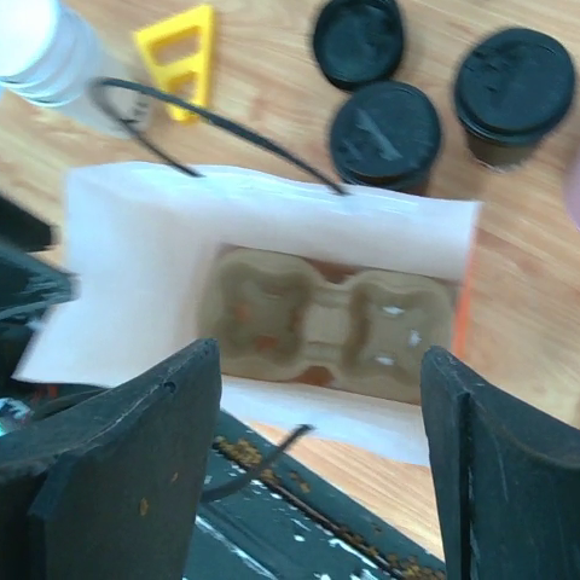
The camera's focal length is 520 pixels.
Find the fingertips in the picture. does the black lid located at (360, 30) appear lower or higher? The black lid located at (360, 30) is higher in the picture.
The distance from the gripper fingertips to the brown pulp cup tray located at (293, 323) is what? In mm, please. I estimate 305 mm.
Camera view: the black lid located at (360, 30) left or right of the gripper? Hmm, right.
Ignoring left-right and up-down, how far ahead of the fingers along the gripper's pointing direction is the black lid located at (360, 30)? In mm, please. Still 427 mm.
